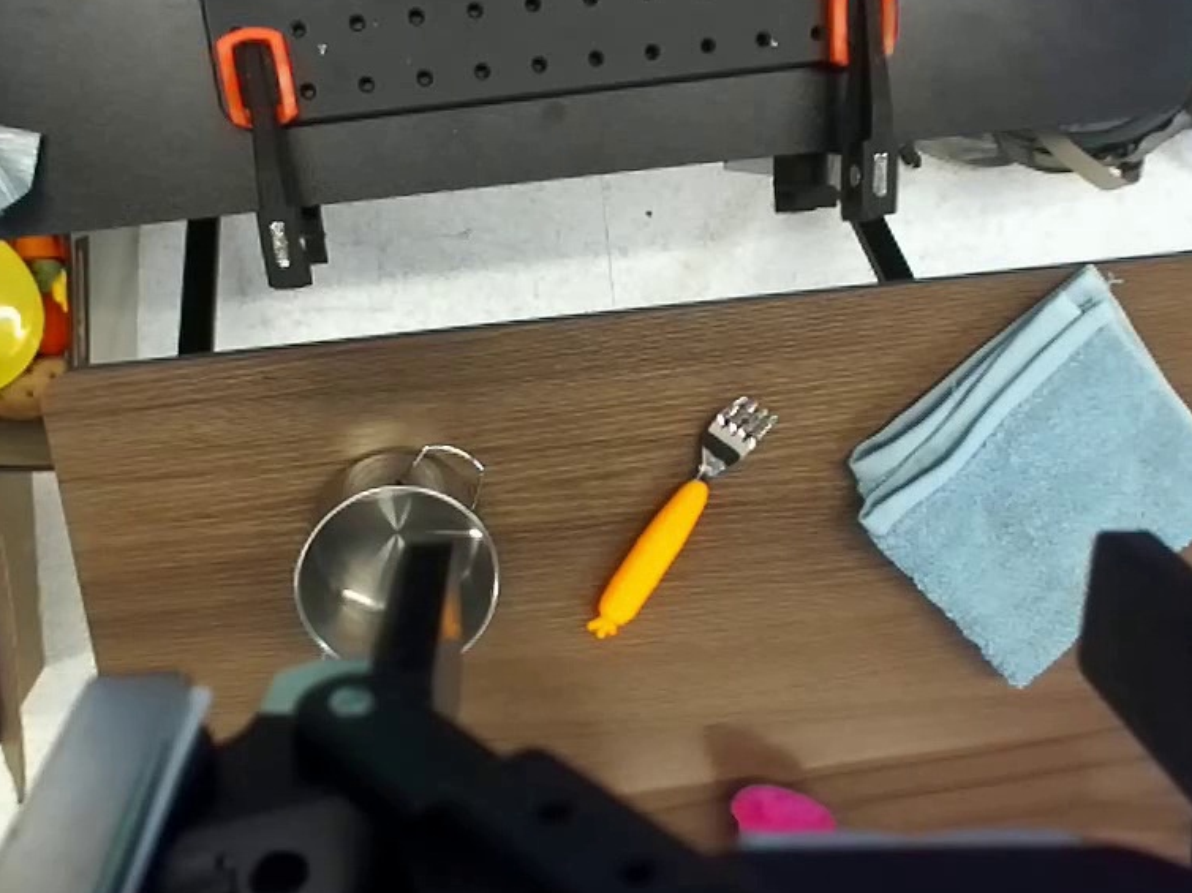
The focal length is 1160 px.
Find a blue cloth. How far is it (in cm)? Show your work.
Pixel: (1045, 484)
Edges: (915, 587), (1169, 385)
Size in pixels = sqrt((1169 - 915)^2 + (587 - 385)^2) = 325 px
Real size: about 16.4 cm
Depth = focal length * real size / size in pixels = 1160 * 16.4 / 325 = 58.5 cm
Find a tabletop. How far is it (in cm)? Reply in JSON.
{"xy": [577, 383], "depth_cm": 60.1}
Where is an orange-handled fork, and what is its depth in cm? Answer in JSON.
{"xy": [674, 520], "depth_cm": 61.6}
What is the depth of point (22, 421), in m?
1.118
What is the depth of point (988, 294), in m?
0.610
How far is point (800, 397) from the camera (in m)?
0.617
